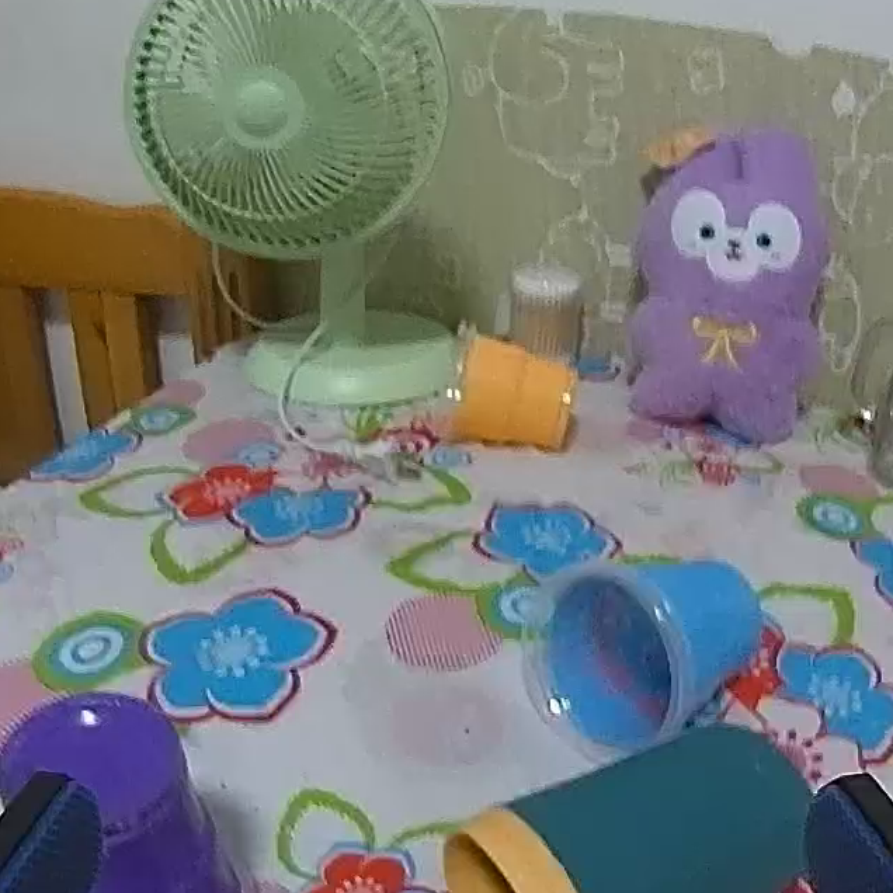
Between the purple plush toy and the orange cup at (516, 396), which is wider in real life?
purple plush toy
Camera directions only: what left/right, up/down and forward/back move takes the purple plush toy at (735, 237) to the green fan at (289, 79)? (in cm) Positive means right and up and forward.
(-28.6, 6.6, -8.8)
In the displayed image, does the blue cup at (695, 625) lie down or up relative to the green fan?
down
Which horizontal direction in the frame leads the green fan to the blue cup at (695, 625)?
right
